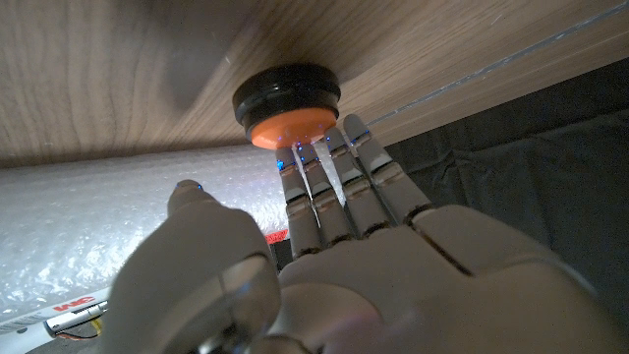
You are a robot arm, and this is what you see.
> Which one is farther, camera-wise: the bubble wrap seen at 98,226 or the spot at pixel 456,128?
the spot at pixel 456,128
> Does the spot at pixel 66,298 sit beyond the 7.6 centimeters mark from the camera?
yes
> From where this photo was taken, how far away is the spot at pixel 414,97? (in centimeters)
roughly 26 centimeters
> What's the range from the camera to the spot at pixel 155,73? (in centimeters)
roughly 12 centimeters
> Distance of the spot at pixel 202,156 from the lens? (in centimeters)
roughly 23 centimeters
